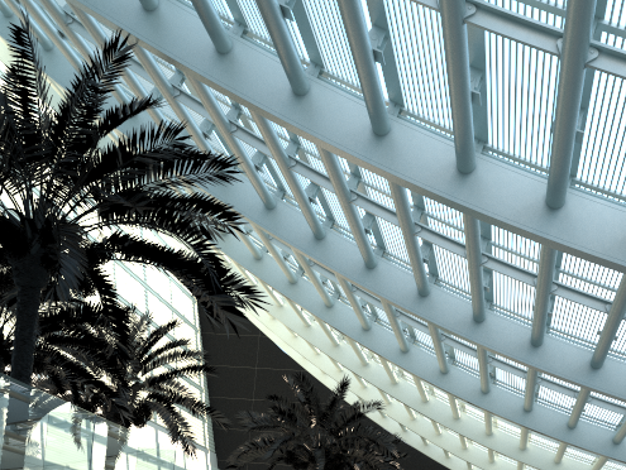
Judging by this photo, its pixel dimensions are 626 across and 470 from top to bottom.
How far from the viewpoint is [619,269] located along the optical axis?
11055mm

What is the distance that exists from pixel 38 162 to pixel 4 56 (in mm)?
16216

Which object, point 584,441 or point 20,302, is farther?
point 584,441

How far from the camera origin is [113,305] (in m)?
14.3

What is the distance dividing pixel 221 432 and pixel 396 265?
26536 millimetres

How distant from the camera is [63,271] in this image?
36.1 ft

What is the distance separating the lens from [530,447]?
92.6 feet

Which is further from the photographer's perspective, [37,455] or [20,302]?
[20,302]

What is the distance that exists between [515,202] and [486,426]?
1686cm

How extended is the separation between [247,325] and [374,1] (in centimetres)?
3446

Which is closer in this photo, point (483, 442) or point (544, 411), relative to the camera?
point (544, 411)

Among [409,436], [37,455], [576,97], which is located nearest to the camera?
[576,97]

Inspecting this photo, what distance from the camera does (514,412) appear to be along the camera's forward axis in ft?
74.1

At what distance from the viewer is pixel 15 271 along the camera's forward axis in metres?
12.5

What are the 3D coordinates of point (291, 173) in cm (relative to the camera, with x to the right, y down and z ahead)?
(-29, -78, 1545)

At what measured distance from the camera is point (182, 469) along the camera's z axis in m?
14.3

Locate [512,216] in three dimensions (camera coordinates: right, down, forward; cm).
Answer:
(197, -17, 1123)

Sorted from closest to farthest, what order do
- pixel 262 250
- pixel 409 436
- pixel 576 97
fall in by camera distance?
pixel 576 97 → pixel 262 250 → pixel 409 436

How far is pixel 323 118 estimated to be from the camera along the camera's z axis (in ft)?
39.1

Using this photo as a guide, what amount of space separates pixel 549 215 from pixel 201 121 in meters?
7.84

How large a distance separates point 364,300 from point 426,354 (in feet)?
10.2

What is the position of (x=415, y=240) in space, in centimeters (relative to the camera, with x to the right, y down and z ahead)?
(135, 9, 1494)

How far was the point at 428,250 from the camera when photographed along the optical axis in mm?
16103
